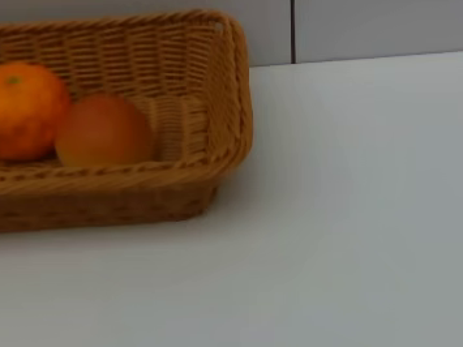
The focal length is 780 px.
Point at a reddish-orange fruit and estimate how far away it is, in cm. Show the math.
Pixel: (18, 101)
Edges: (18, 63), (18, 159)
Apparent span = 159 - 63 = 96 px
Actual span ≈ 6.9 cm
Distance from the camera = focal length * actual span / apparent span = 780 * 6.9 / 96 = 56.1 cm
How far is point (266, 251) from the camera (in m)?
0.527
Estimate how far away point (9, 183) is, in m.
0.487
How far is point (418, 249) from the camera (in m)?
0.518
